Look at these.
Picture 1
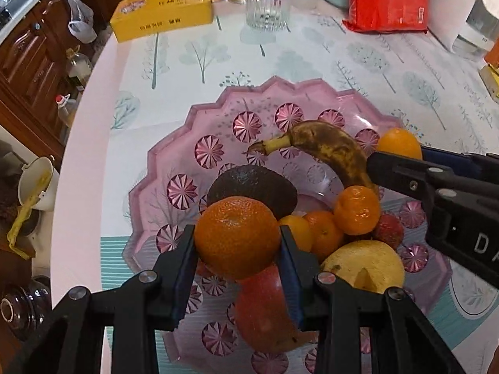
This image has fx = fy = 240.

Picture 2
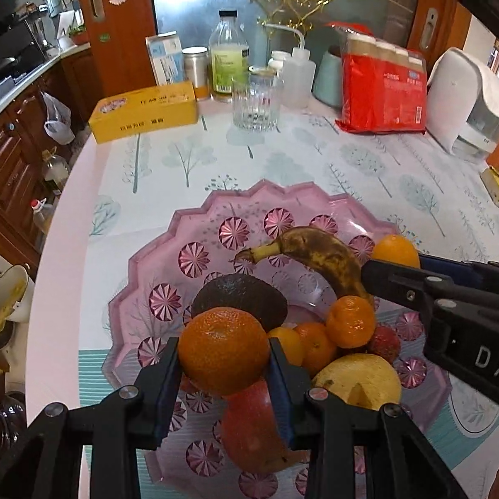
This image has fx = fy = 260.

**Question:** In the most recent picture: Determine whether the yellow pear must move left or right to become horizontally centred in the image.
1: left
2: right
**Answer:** 1

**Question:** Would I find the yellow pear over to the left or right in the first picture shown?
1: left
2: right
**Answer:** 2

